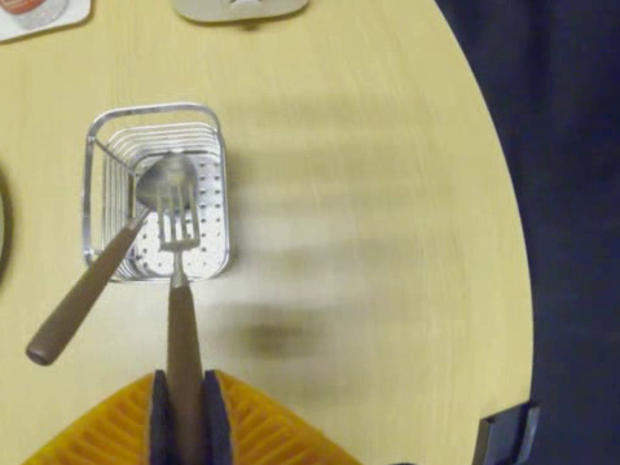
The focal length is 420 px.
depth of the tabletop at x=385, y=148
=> The range from the camera to the tabletop at x=385, y=148 is 31.4 centimeters.
